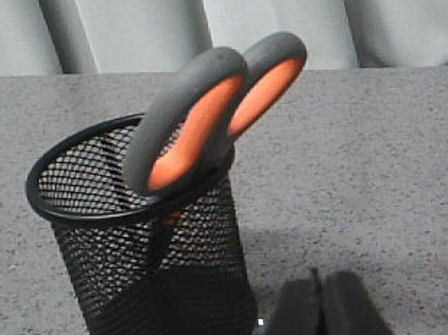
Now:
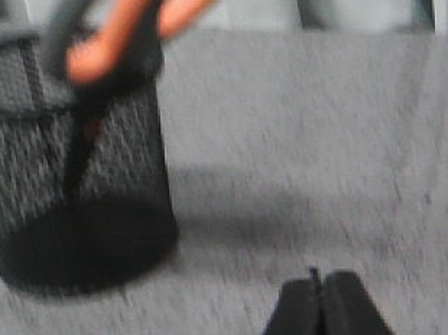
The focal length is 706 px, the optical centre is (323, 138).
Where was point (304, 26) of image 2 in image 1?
[361, 65]
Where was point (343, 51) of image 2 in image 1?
[401, 90]
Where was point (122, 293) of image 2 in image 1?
out of view
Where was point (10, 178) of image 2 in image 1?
[100, 274]
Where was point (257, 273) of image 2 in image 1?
out of view
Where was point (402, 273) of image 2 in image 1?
out of view
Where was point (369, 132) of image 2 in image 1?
[434, 183]
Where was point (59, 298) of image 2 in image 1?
out of view
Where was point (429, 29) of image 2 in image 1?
out of view
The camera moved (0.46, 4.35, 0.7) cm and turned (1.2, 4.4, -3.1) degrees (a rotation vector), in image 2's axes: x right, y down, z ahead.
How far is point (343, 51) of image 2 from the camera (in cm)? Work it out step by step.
Same point in image 1: (401, 90)
Lens distortion: small
Corrected for the turn = (401, 90) rotated by (-1.2, -4.4, 3.1) degrees = (349, 108)
Shift in y = 108 - 51 = 57 px
Pixels from centre = 108 - 138 = -30 px
Depth = (focal length * move down - pixels from centre * move ahead) / shift = (706 * 4.35 - (-30) * 0.7) / 57 = (3071.1 - (-21)) / 57 = 3092.1 / 57 = 54.2 cm
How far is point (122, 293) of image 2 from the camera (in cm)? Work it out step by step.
Same point in image 1: out of view, so can't triangulate
Depth: about 30.7 cm
